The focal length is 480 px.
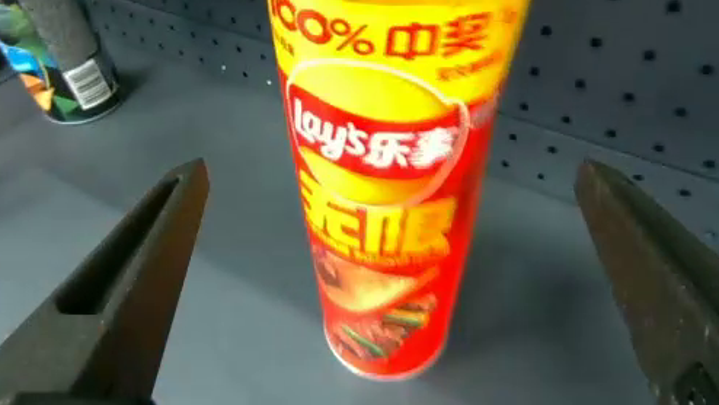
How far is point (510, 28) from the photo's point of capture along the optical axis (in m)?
0.099

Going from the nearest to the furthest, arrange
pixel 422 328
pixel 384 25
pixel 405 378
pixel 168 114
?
pixel 384 25, pixel 422 328, pixel 405 378, pixel 168 114

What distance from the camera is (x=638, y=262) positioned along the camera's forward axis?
0.315 feet

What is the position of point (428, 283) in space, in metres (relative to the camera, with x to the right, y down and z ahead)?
(0.025, 0.029, 0.171)

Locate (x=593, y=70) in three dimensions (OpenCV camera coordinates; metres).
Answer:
(0.128, -0.072, 0.261)

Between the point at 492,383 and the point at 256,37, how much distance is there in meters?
0.299

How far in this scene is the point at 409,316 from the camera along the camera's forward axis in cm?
18.8

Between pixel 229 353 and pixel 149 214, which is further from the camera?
pixel 229 353

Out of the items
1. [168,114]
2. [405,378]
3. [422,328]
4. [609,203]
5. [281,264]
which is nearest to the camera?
[609,203]

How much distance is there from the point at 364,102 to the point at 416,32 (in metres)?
0.020

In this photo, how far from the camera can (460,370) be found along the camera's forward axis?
0.245 m

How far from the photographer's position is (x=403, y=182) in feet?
0.411

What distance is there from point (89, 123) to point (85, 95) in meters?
0.025

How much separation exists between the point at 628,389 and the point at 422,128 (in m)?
0.205

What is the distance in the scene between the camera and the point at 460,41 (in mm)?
93

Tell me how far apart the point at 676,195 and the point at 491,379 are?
0.505 feet

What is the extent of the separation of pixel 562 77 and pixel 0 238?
361 mm

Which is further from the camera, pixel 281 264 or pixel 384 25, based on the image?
pixel 281 264

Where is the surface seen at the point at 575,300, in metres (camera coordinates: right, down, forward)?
(0.121, 0.055, 0.270)

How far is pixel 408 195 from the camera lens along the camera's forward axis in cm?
12.9

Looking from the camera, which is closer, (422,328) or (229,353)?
(422,328)

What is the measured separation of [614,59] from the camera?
25.2 cm

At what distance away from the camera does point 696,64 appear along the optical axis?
23.5 cm
